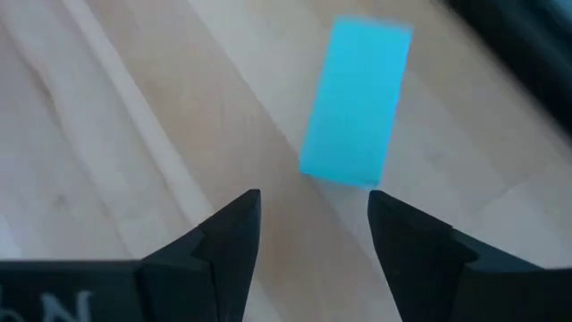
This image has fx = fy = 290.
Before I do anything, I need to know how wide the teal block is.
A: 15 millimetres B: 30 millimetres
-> B
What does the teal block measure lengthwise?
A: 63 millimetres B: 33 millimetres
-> A
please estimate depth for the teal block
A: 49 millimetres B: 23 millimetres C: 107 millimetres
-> C
